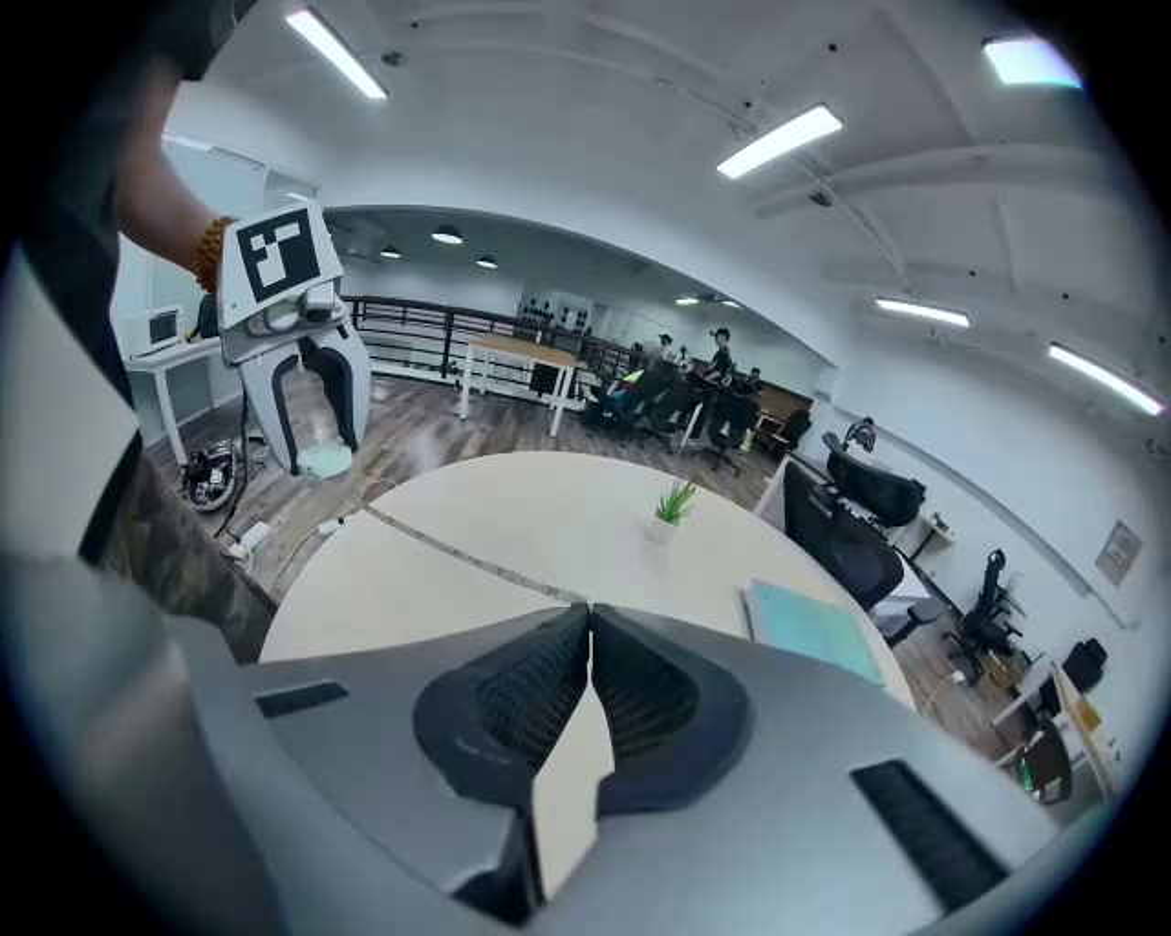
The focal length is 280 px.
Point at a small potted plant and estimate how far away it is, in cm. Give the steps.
Location: (677, 505)
Edge pixels: (657, 541), (687, 481)
Span in pixels = sqrt((687 - 657)**2 + (541 - 481)**2) = 67 px
Real span ~ 12.1 cm
Depth = focal length * real span / span in pixels = 280 * 12.1 / 67 = 50.6 cm
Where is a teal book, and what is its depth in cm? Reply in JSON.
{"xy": [791, 622], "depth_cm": 33.3}
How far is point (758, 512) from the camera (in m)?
2.15
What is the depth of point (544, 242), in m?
3.51
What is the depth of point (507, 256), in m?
3.55
